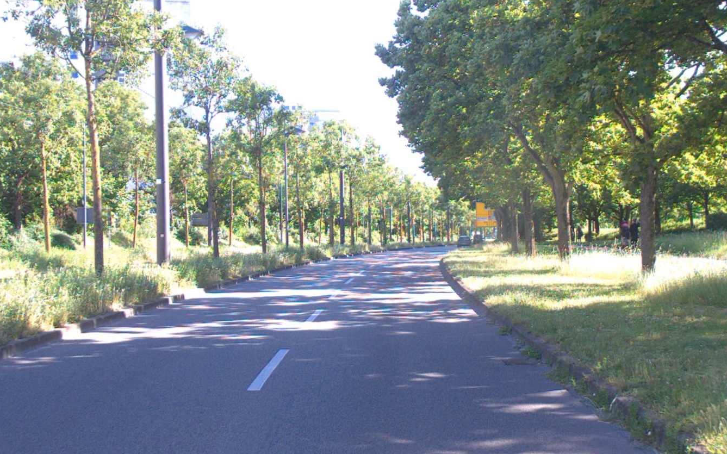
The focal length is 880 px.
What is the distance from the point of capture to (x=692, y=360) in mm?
8646

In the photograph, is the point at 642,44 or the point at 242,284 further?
the point at 242,284

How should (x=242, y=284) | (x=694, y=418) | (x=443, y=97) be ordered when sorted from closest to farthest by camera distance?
(x=694, y=418) → (x=242, y=284) → (x=443, y=97)

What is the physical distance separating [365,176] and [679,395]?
238 ft

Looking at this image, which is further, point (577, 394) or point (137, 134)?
point (137, 134)

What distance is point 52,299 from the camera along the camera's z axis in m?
13.0

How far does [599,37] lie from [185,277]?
14.7 meters

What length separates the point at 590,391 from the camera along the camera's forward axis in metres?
8.48

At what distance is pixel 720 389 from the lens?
282 inches

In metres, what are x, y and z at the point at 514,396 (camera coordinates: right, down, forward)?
(1.43, 1.54, 8.32)

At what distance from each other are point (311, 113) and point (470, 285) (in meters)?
28.0

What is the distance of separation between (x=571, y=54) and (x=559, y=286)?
33.5ft

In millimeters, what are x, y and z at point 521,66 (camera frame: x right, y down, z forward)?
(2243, -2186, 12460)

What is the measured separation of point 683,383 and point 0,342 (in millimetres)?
7908

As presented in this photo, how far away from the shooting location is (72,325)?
13.2m

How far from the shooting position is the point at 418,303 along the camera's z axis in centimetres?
1916

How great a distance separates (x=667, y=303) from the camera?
14.8 meters

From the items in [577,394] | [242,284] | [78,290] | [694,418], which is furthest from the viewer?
[242,284]

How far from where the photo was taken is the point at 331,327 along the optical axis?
14.3 meters

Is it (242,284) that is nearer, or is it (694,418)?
(694,418)

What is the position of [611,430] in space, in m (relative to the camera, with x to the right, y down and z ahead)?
(1.96, 1.53, 6.89)

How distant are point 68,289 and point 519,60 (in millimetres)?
7668

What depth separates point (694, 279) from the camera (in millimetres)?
15178
